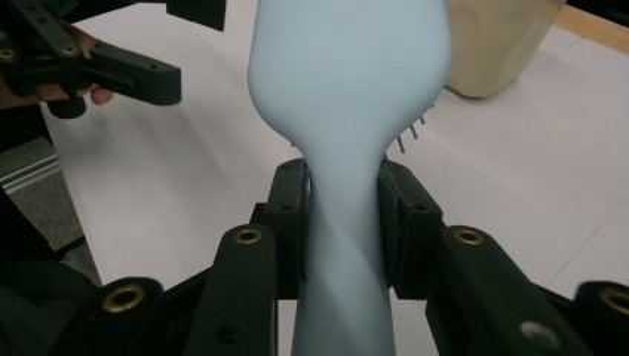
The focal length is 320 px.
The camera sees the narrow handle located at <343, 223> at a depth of 9.1 cm.
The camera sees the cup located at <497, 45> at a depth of 24.0 cm.
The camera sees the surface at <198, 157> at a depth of 26.1 cm.
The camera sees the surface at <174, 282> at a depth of 20.3 cm.
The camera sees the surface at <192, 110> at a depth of 29.4 cm.
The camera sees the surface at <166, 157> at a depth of 26.2 cm.
